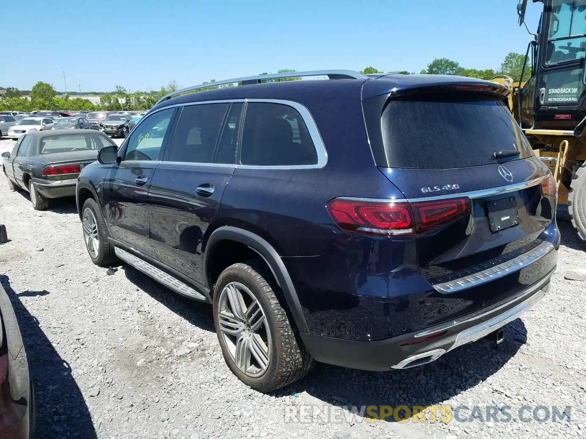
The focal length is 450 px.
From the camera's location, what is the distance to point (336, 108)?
100 inches

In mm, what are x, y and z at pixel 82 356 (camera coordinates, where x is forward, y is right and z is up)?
(3492, -1643, -1071)

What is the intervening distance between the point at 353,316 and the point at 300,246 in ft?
1.54

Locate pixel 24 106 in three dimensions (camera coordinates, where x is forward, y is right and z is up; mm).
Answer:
(74938, -44952, 18993)

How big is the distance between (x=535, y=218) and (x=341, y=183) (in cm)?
141

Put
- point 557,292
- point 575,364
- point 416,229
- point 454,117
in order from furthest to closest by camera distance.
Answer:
1. point 557,292
2. point 575,364
3. point 454,117
4. point 416,229

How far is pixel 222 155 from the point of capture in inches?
128

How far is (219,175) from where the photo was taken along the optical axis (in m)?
3.15

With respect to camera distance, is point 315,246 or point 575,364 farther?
point 575,364

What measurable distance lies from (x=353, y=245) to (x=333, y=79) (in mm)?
1138

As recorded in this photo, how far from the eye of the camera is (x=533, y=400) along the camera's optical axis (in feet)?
9.28

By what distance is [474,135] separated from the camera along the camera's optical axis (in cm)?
265

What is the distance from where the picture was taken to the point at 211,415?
280cm

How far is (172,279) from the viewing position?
12.6 feet

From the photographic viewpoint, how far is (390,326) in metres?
2.21

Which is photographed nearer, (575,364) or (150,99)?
(575,364)

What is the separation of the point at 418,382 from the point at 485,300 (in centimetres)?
93

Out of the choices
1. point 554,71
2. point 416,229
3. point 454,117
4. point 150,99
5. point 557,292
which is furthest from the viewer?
point 150,99

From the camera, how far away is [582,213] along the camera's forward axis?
5.51m

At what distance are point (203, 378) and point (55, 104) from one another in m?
88.4

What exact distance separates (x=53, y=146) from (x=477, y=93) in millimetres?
9058

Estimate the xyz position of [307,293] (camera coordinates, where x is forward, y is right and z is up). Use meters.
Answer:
(2.44, 0.08, -0.40)
